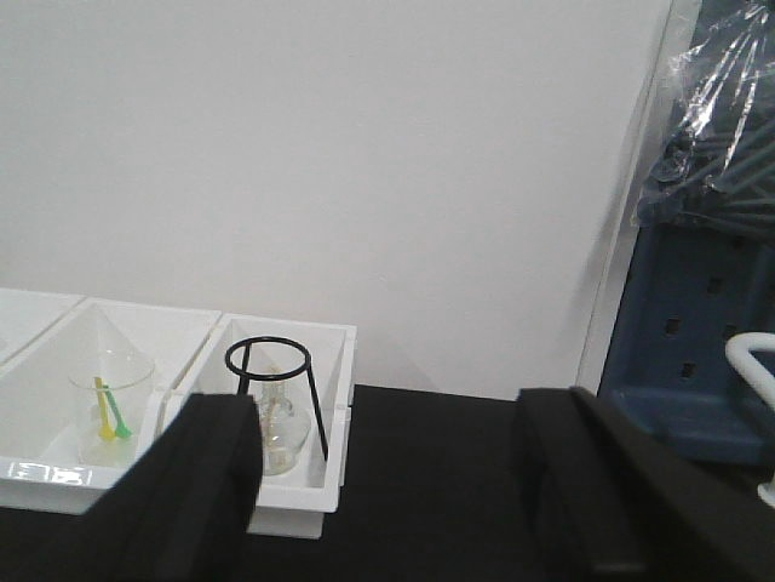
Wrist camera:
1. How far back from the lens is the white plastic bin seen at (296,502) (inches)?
19.5 inches.
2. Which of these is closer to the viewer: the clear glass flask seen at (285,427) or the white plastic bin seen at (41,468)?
The white plastic bin.
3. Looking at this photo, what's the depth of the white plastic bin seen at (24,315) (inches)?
27.6 inches.
